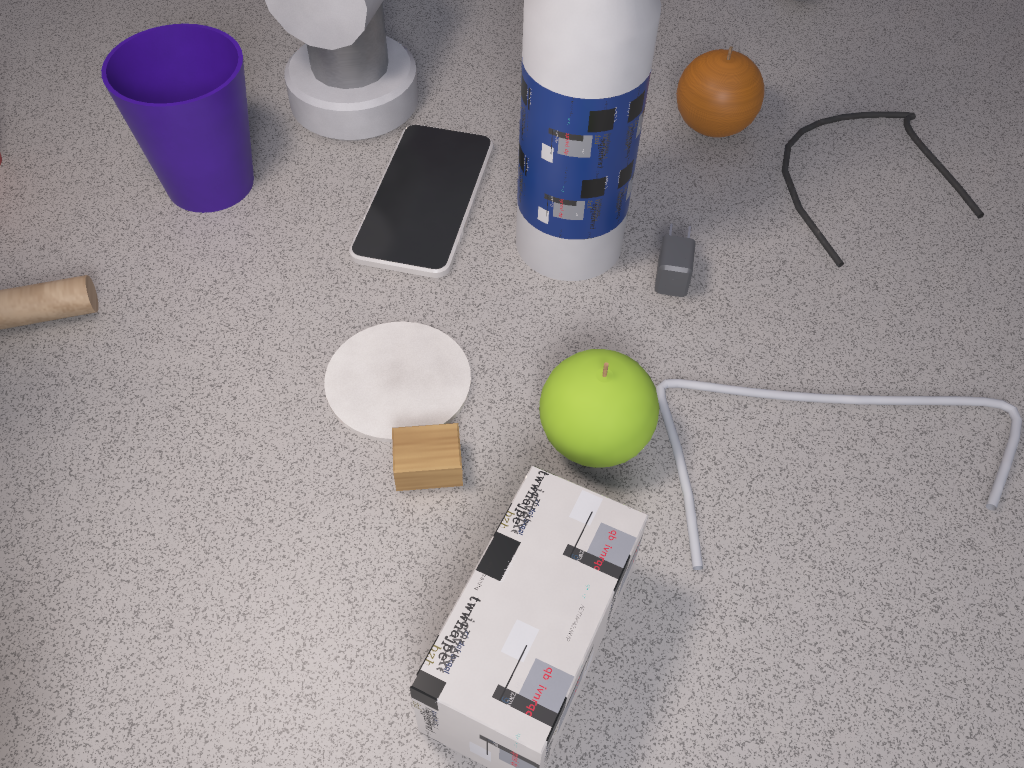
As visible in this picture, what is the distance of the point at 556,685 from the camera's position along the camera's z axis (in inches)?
15.85

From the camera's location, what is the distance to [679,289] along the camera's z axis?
0.622 meters

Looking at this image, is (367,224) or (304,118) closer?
(367,224)

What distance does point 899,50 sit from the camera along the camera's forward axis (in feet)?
2.649

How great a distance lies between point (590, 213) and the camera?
1.929ft

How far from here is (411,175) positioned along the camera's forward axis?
2.251 feet

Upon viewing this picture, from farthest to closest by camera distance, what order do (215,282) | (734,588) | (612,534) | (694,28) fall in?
(694,28), (215,282), (734,588), (612,534)

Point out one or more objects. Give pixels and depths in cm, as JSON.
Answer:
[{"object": "block", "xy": [427, 457], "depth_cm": 52.4}, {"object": "box", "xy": [528, 624], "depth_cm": 41.9}]

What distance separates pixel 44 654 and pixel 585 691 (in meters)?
0.280

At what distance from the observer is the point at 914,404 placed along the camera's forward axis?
57.8 centimetres

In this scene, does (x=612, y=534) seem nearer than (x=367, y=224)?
Yes

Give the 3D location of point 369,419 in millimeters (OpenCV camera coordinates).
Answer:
(-87, 22, 561)

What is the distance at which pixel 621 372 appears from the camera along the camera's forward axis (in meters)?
0.513

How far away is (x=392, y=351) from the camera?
23.34 inches

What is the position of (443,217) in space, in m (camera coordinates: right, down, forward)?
(-0.049, -0.119, 0.660)

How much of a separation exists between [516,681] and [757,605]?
0.163m

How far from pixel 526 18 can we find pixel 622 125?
8.2cm

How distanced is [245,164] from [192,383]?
0.579ft
